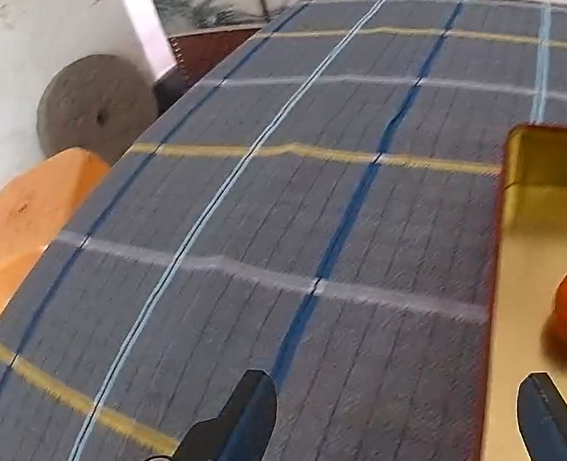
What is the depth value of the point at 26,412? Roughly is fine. Around 10 inches.
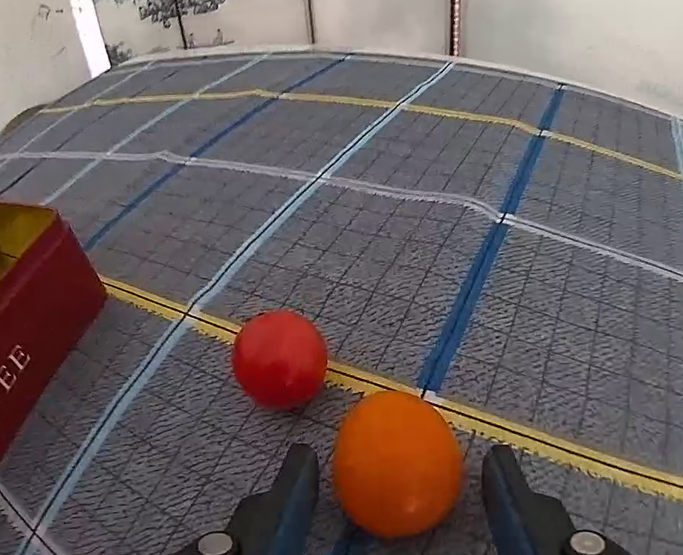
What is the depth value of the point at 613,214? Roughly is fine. Around 8 inches.
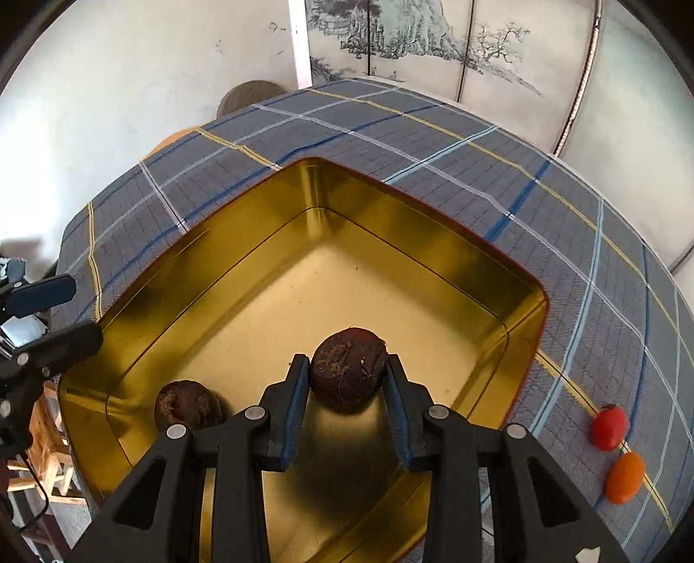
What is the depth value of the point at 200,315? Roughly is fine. Around 6 inches.
